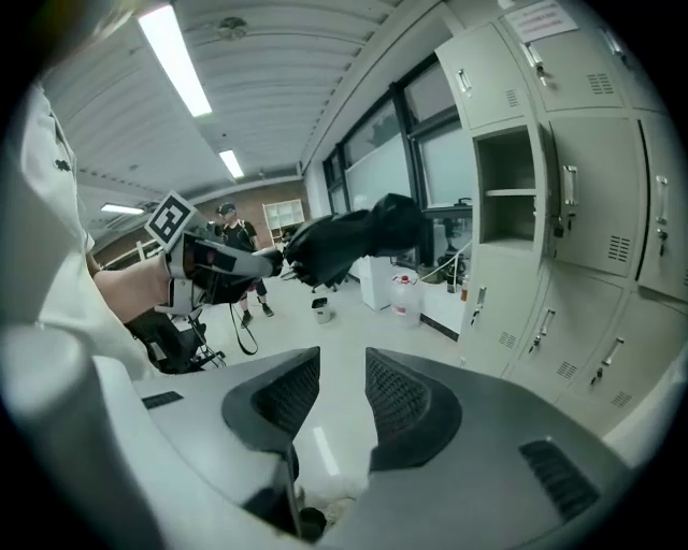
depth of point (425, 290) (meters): 1.44
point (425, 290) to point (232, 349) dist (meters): 2.16
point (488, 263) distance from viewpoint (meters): 0.52
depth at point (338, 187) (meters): 3.10
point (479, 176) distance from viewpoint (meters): 0.45
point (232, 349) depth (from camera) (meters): 1.55
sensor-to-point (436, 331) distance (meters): 1.38
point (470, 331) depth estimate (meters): 0.66
